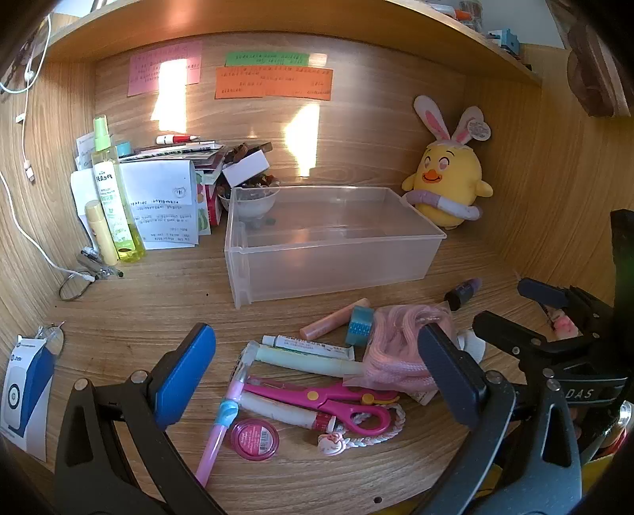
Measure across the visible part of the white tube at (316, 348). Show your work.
Actual span ≈ 8.4 cm
Edges: (262, 339), (354, 355)
Apparent span = √((354 - 262)² + (355 - 339)²) = 93 px
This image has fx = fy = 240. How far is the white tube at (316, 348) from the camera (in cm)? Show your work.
Depth = focal length × actual span / apparent span = 240 × 8.4 / 93 = 21.7 cm
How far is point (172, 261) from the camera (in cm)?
30.2
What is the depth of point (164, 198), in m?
0.276
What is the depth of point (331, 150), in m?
0.436
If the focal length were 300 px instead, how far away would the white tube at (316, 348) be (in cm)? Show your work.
Depth = focal length × actual span / apparent span = 300 × 8.4 / 93 = 27.1 cm
